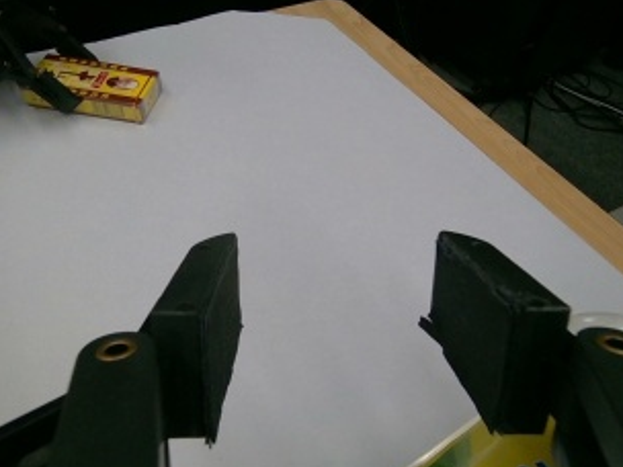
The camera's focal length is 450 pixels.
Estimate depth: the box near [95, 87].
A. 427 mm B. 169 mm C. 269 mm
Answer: A
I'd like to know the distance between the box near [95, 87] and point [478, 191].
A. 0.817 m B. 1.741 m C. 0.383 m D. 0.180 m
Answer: C
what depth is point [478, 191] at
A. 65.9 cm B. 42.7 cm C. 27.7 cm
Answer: B
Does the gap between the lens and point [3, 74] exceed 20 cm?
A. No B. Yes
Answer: B
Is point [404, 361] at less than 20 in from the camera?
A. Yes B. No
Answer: A
